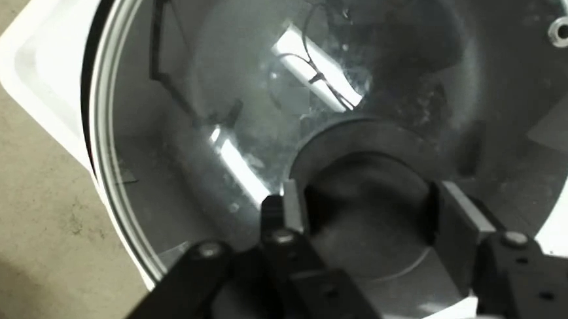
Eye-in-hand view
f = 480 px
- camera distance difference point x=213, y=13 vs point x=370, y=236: 9 cm
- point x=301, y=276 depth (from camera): 10 cm
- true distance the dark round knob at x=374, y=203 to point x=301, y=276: 7 cm
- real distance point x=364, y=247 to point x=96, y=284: 139 cm
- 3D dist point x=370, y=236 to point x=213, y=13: 15 cm
